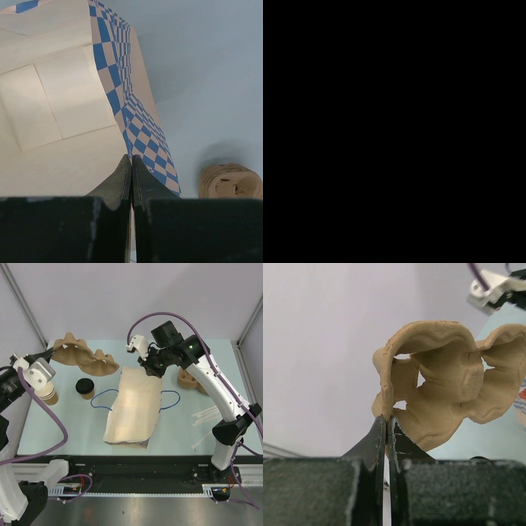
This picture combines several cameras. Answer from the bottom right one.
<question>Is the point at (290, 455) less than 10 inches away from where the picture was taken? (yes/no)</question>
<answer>no</answer>
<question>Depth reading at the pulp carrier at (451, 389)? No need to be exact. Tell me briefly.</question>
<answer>Depth: 8 inches.</answer>
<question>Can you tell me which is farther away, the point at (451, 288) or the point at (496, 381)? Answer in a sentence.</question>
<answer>That would be the point at (451, 288).</answer>
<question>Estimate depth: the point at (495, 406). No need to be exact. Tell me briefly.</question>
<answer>9 inches or so.</answer>
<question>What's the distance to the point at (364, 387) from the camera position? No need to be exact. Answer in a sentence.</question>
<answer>The depth is 30 inches.</answer>
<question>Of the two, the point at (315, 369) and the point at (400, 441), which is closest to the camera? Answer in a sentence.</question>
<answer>The closer one is the point at (400, 441).</answer>
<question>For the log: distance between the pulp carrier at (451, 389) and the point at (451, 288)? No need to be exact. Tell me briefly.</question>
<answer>About 29 inches apart.</answer>
